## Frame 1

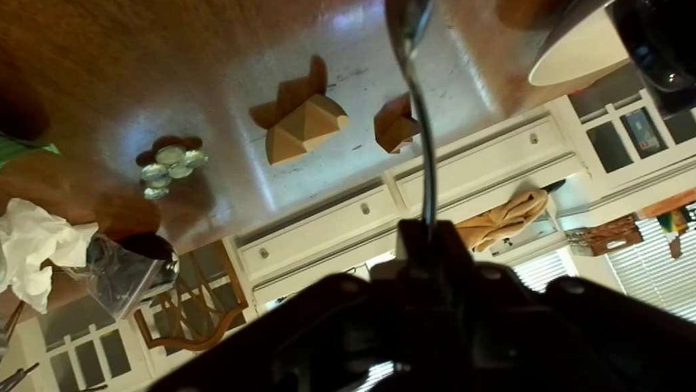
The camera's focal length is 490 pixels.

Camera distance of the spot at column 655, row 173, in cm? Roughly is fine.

186cm

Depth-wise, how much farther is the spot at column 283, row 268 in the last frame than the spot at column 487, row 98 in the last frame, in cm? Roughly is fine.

133cm

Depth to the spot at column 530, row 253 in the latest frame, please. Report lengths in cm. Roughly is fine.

213cm

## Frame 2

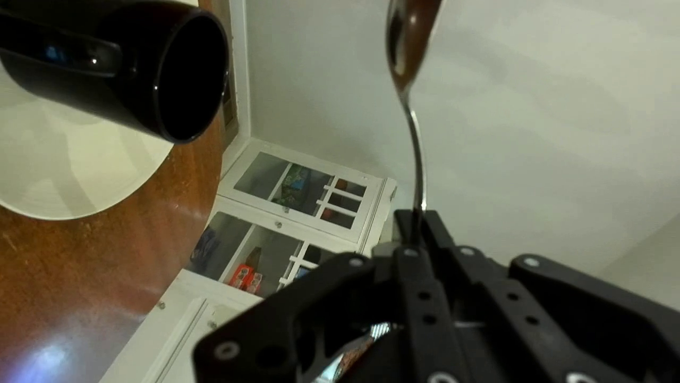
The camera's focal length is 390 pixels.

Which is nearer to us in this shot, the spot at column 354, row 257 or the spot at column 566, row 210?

the spot at column 354, row 257

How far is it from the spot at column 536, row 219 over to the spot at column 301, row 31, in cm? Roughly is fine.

168cm

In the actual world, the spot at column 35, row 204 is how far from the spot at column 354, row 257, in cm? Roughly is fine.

24cm

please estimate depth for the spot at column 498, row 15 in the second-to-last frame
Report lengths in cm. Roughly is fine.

33cm

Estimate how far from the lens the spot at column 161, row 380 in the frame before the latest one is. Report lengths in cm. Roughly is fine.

9cm

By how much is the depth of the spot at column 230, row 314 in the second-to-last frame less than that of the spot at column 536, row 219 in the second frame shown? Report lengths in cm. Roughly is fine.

44cm

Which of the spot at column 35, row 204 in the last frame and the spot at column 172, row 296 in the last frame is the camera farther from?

the spot at column 172, row 296 in the last frame

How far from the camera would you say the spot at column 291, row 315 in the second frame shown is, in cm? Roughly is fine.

10cm

